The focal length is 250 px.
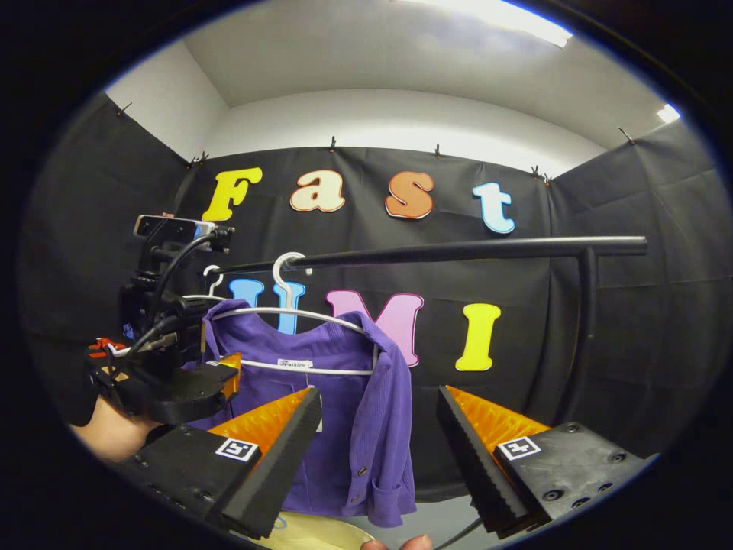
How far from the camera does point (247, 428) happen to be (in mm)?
82

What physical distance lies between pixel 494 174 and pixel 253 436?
1318mm

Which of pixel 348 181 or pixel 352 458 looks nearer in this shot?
pixel 352 458

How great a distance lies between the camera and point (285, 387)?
333 mm

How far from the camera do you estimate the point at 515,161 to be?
3.743 feet

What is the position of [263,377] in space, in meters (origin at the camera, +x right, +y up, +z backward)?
(-0.166, -0.184, -0.332)

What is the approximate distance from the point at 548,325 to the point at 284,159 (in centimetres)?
147.2

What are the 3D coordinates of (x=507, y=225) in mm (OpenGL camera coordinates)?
(620, 253, -929)

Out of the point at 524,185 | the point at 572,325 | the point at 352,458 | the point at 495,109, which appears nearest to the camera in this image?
the point at 352,458

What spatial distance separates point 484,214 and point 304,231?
75.6cm

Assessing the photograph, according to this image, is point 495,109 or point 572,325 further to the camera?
point 495,109

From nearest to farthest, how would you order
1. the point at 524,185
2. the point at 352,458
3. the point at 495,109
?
the point at 352,458 < the point at 524,185 < the point at 495,109

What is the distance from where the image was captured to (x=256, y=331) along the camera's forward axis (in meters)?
0.35

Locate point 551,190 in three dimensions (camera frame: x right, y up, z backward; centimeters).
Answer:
(100.8, 54.0, -97.8)

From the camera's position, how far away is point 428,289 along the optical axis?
0.86 metres

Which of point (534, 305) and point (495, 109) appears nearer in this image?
point (534, 305)

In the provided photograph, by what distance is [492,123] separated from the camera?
123.2cm

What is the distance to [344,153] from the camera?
1.00 meters

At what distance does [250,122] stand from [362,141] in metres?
0.80

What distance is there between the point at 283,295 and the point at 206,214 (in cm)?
58.7

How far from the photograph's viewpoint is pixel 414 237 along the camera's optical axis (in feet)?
3.00

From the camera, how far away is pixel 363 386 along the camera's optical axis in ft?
1.12

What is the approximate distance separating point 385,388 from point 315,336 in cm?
14.6
